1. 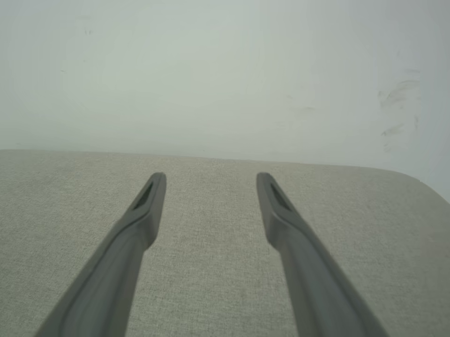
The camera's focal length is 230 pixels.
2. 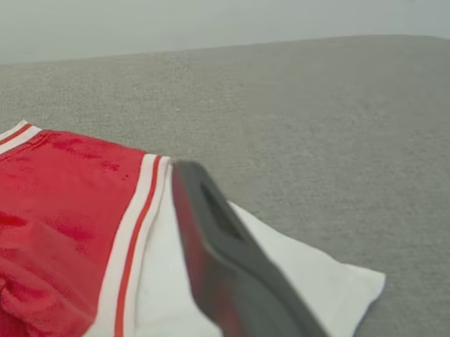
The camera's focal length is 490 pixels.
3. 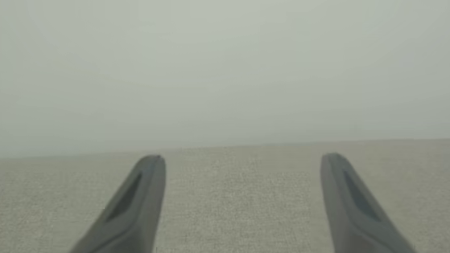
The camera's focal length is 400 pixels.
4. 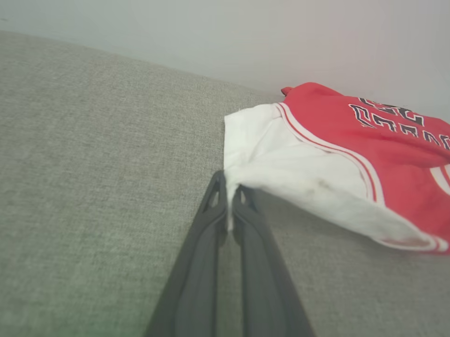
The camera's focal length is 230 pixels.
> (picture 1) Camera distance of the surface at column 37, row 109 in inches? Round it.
As far as I can tell, the surface at column 37, row 109 is 25 inches from the camera.
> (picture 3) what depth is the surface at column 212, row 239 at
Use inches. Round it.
Along the camera's viewing axis, the surface at column 212, row 239 is 12 inches out.
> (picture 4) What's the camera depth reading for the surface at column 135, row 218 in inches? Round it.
The surface at column 135, row 218 sits 5 inches from the camera.
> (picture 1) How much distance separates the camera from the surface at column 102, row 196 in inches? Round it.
The distance from the camera to the surface at column 102, row 196 is 14 inches.
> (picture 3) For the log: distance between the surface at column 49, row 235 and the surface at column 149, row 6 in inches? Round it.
In the real scene, the surface at column 49, row 235 and the surface at column 149, row 6 are separated by 14 inches, point to point.
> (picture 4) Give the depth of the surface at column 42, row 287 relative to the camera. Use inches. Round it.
The range from the camera to the surface at column 42, row 287 is 3 inches.
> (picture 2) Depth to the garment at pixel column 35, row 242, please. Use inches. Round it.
The depth of the garment at pixel column 35, row 242 is 8 inches.
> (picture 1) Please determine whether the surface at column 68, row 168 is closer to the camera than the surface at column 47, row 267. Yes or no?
No.
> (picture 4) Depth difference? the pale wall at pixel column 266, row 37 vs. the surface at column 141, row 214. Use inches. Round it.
The front-to-back separation from the surface at column 141, row 214 back to the pale wall at pixel column 266, row 37 is 9 inches.
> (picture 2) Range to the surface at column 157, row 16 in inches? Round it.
The camera depth at the surface at column 157, row 16 is 24 inches.
